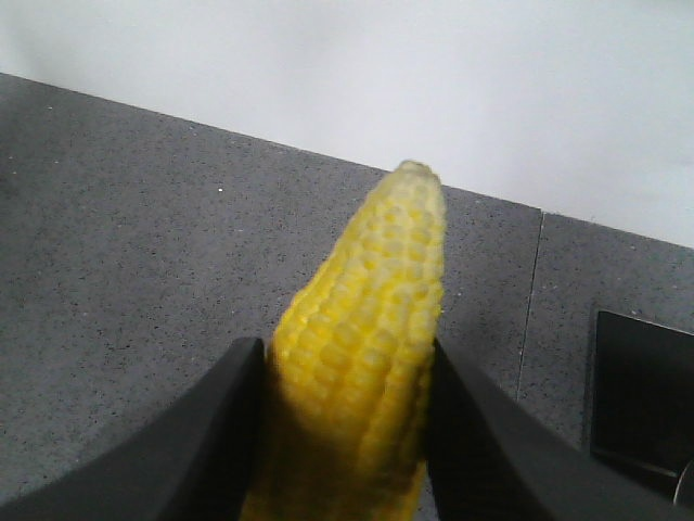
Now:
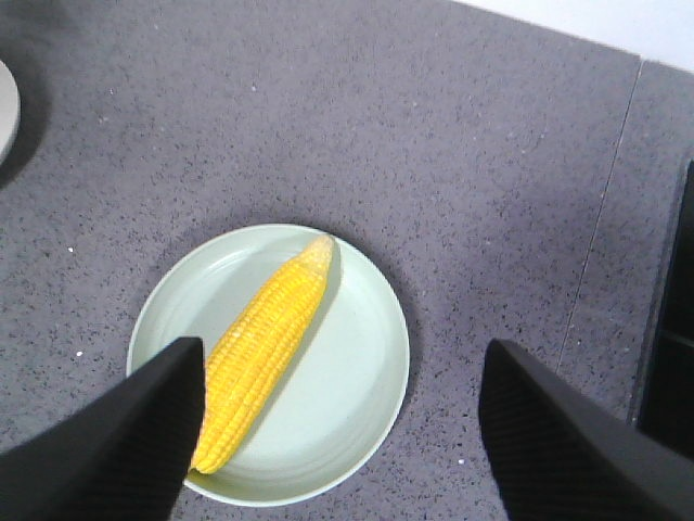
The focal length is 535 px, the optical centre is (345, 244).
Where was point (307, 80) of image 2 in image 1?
[233, 252]
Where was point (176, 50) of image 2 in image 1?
[103, 230]
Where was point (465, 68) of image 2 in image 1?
hidden
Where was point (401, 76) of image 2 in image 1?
[323, 242]
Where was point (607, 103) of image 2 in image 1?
[516, 258]
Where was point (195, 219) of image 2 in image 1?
[115, 412]
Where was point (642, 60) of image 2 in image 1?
[543, 214]
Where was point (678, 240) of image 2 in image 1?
[597, 393]
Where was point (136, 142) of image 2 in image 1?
[56, 330]
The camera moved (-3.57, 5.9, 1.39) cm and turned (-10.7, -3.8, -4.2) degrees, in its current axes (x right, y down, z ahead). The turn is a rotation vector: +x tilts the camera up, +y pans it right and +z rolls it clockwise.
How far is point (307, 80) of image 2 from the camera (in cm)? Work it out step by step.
Same point in image 1: (233, 252)
Lens distortion: small
With the camera's turn undone = (233, 252) rotated by (10.7, 3.8, 4.2) degrees = (272, 145)
Disparity in y = 145 − 80 = 65 px
Pixels from centre = 145 − 244 = -99 px
Depth = (focal length × move down − pixels from centre × move ahead) ÷ disparity = (535 × 5.9 − (-99) × 1.39) ÷ 65 = (3156.5 − (-137.61)) ÷ 65 = 3294.11 ÷ 65 = 50.7 cm
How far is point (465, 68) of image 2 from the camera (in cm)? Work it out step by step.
Same point in image 1: hidden, so can't triangulate
Depth by eye ≈ 51.3 cm
